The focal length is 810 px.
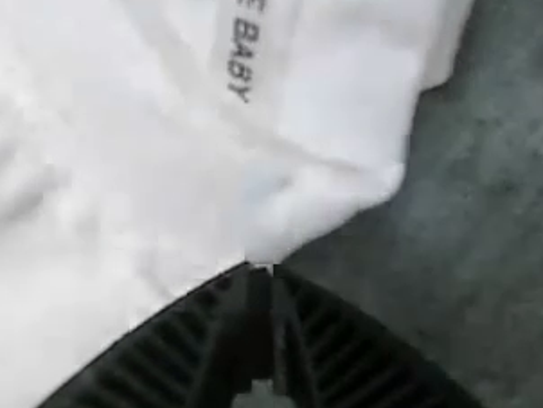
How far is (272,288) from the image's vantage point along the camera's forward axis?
12.9 cm

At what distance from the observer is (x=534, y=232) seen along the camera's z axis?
0.430 feet

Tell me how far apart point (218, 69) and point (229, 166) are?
14 millimetres

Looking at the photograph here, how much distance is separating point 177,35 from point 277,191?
0.088ft

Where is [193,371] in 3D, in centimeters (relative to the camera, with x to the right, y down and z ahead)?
(-1.0, 2.2, 10.8)

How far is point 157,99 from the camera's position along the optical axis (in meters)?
0.118

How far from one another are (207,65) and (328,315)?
0.131ft

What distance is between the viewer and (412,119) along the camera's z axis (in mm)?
125

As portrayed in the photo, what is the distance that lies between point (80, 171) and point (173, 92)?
0.065 feet

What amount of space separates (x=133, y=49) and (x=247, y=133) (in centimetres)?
2.0

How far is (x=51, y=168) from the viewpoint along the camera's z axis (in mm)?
127

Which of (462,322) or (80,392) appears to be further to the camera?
(462,322)

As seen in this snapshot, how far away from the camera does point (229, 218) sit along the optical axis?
0.123 m

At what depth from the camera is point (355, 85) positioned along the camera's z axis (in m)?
0.119

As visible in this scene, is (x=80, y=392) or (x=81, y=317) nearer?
(x=80, y=392)

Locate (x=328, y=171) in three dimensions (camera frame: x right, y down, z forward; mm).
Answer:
(9, -5, 122)

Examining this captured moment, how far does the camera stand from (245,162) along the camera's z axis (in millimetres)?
120

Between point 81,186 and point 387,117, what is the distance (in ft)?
0.156

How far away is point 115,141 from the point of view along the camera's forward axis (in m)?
0.120

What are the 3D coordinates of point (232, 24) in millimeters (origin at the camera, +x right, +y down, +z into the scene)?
(-5, -25, 115)

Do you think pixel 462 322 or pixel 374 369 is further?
pixel 462 322
